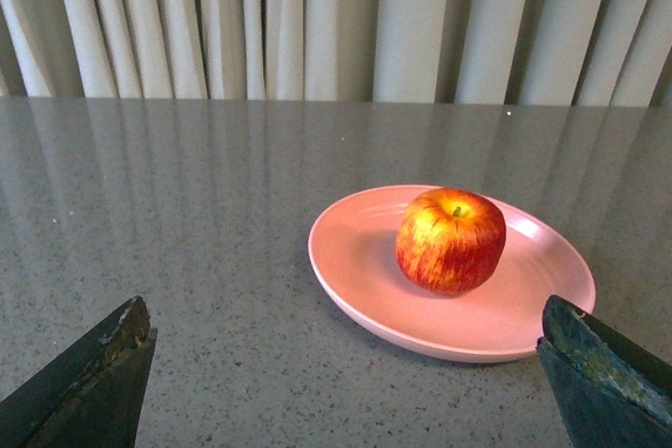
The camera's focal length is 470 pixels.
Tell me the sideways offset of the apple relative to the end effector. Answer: right 88 millimetres
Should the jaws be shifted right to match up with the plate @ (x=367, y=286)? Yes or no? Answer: yes
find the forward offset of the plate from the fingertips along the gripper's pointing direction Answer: roughly 186 millimetres
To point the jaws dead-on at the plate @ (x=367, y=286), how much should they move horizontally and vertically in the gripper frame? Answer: right 43 millimetres and down 151 millimetres
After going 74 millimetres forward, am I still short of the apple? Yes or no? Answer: yes
